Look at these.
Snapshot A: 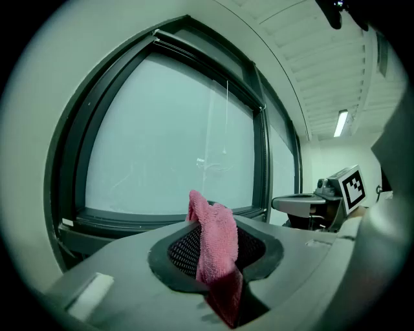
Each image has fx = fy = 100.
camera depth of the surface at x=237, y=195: 518 millimetres.
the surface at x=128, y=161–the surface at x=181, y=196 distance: 209 millimetres.
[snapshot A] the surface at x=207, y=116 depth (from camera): 407 millimetres.
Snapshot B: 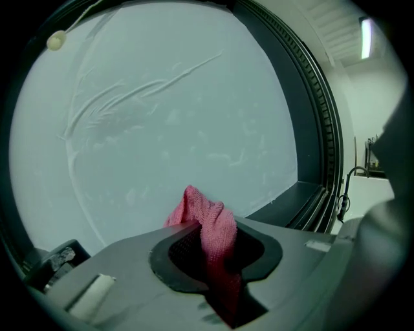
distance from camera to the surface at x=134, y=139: 81 millimetres.
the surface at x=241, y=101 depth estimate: 122 millimetres.
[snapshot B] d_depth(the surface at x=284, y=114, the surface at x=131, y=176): 82 millimetres.
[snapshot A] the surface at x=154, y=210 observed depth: 279 millimetres.
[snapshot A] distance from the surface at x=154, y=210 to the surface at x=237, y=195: 413 millimetres.
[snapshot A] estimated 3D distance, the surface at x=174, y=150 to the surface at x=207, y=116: 222 millimetres.
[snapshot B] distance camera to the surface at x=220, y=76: 108 millimetres.
